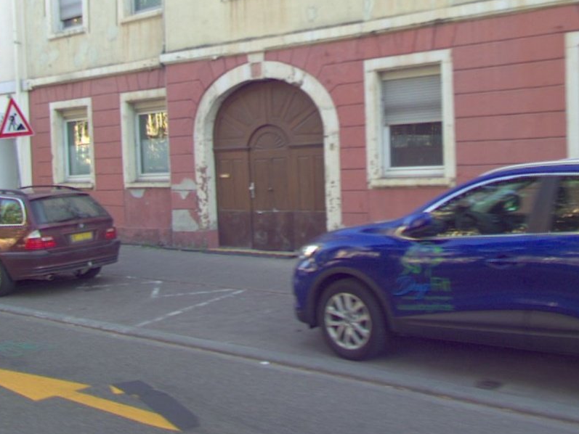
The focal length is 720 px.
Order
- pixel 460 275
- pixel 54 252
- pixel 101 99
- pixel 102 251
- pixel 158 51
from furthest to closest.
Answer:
pixel 101 99, pixel 158 51, pixel 102 251, pixel 54 252, pixel 460 275

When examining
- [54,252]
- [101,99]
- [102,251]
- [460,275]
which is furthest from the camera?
[101,99]

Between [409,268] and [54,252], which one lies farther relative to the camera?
[54,252]

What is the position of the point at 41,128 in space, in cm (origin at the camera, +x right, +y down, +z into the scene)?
(-565, -197, 1633)

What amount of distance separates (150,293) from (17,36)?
377 inches

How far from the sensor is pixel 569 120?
30.3 feet

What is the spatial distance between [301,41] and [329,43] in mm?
530

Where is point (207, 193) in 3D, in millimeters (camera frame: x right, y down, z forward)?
(-1500, -428, 13159)

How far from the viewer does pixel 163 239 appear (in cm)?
1415

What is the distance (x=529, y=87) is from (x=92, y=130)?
9.30m

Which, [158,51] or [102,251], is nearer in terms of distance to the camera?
[102,251]

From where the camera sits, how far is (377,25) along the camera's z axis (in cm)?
1070

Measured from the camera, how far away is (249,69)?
483 inches

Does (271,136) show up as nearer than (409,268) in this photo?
No

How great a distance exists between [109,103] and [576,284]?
1175 cm

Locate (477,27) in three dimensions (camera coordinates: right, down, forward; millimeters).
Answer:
(2576, -2519, 9841)

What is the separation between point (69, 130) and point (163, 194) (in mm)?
3782

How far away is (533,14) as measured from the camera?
30.8 ft

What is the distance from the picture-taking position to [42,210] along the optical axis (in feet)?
32.2

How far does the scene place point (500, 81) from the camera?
382 inches

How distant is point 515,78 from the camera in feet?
31.6

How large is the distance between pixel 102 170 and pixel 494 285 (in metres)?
11.4

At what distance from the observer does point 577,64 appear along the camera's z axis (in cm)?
913
